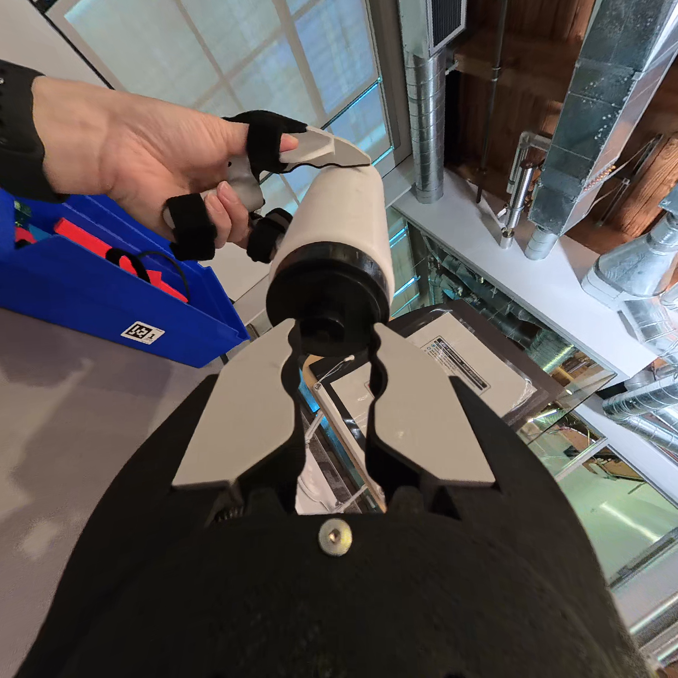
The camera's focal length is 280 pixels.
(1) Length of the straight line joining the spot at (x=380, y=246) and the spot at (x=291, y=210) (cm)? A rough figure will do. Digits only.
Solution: 355
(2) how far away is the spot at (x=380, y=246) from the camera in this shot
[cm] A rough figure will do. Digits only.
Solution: 15
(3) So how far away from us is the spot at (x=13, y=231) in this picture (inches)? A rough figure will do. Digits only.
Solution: 11
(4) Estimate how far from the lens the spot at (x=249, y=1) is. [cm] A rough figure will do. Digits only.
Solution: 202
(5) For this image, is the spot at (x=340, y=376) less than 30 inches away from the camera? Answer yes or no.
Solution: yes
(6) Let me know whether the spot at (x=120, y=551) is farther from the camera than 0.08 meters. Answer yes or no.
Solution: no
